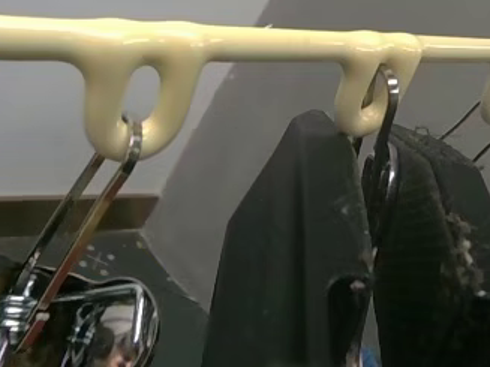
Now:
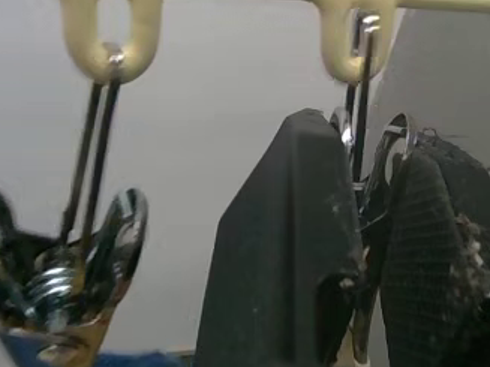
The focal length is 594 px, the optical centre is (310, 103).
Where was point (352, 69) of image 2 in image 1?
moved
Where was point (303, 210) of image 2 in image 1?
on the gripper
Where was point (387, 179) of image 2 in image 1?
on the gripper
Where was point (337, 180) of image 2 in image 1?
on the gripper
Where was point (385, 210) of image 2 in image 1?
on the gripper
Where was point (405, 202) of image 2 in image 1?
on the gripper
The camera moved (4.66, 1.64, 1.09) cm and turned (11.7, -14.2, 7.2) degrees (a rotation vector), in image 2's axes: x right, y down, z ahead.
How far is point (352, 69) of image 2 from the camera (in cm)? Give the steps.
In image 1: it moved, so can't triangulate
Depth: about 12.2 cm
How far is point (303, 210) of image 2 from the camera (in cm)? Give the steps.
In image 1: it moves with the camera, so can't triangulate
Depth: about 6.8 cm
